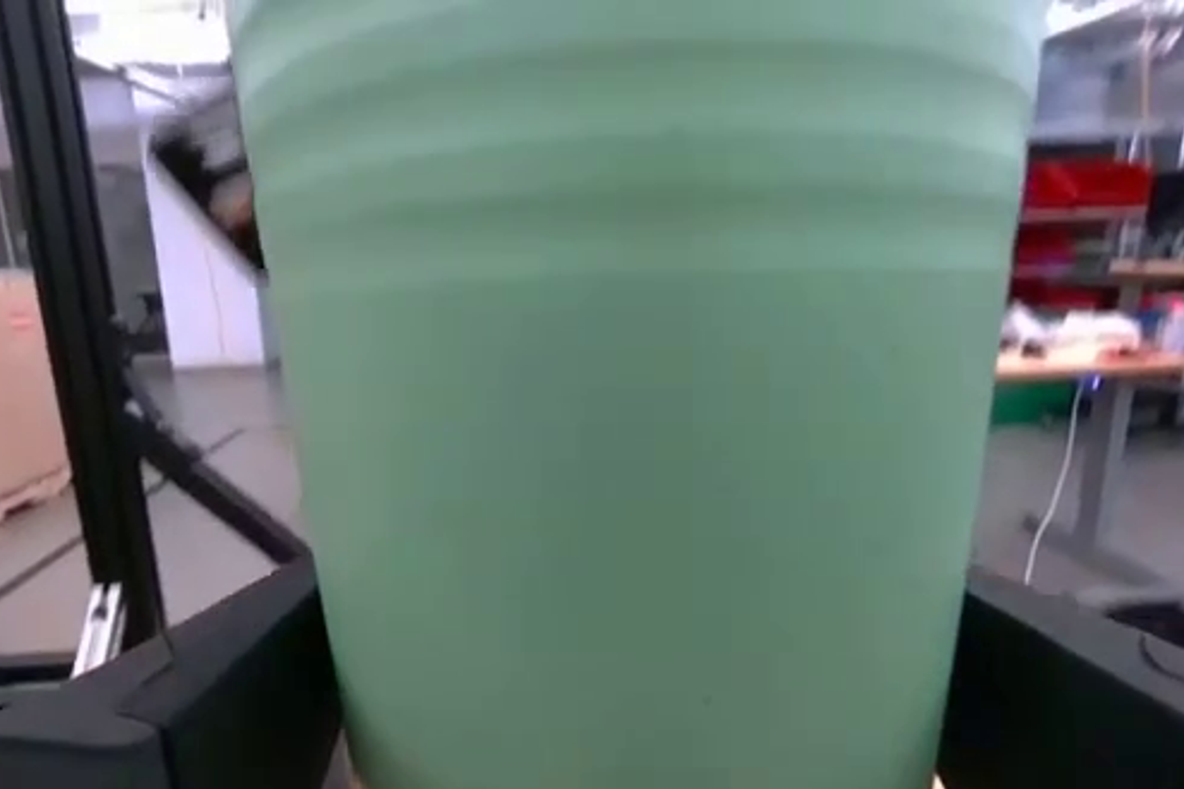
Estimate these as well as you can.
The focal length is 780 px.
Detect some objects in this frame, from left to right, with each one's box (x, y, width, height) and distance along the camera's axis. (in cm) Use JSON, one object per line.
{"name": "black metal frame", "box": [120, 331, 192, 235], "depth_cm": 52.5}
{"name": "red storage bin", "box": [1014, 225, 65, 44], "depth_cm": 437.9}
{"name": "red storage bin", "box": [1023, 158, 130, 53], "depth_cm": 421.9}

